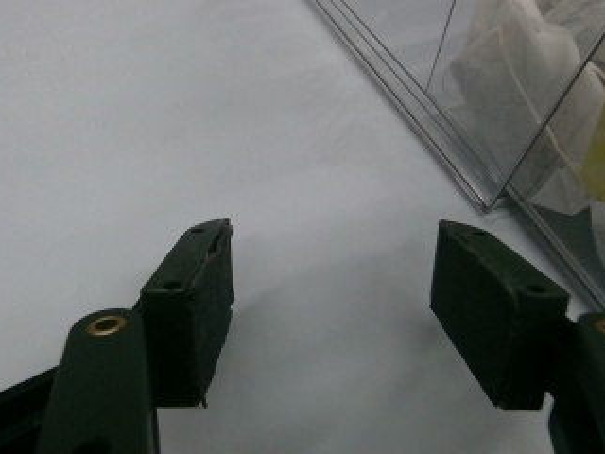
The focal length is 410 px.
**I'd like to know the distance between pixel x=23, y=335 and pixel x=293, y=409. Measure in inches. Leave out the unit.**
3.0

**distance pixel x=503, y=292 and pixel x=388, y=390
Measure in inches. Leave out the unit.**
1.9

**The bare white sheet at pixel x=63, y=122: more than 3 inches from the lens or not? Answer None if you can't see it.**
yep

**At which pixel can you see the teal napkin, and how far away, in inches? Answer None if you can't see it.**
None

